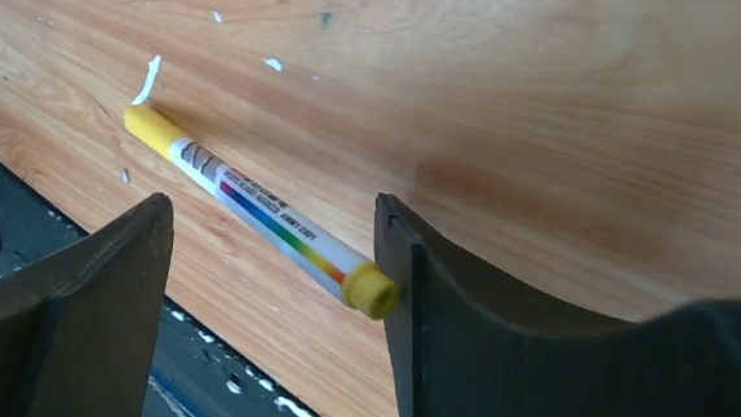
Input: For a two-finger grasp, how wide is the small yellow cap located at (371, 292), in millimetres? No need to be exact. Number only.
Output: 12
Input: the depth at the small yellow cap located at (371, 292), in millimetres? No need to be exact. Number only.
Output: 119
